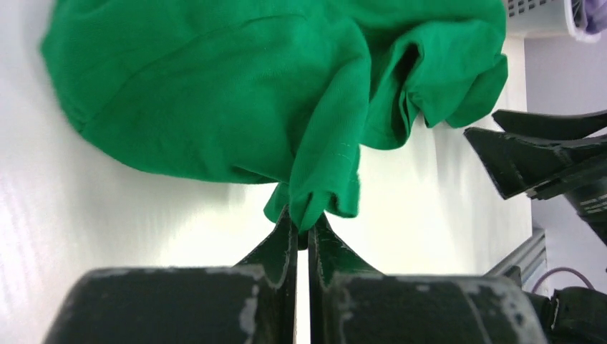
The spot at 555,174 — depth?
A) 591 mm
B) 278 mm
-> B
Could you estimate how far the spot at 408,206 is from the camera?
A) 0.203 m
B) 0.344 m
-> B
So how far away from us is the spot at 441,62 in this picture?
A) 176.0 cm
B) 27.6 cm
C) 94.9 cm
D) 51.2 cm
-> B
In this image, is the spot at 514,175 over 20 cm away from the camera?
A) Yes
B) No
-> A
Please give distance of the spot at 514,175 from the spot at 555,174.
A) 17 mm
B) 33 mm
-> B
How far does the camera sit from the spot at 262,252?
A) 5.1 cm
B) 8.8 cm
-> B
